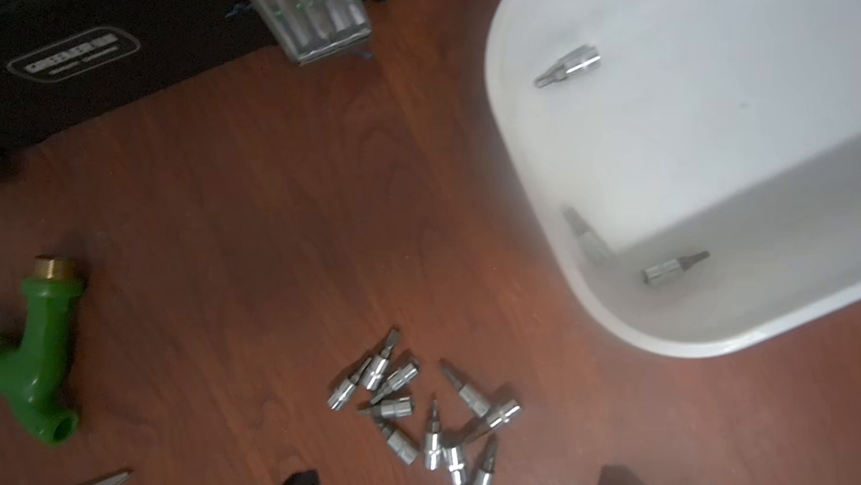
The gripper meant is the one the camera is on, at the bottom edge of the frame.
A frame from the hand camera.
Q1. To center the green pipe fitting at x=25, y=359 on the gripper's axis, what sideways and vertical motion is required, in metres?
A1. The gripper should go 0.267 m left and 0.073 m down.

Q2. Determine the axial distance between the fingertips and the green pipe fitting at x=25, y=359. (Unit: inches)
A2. Estimated 5.0 in.

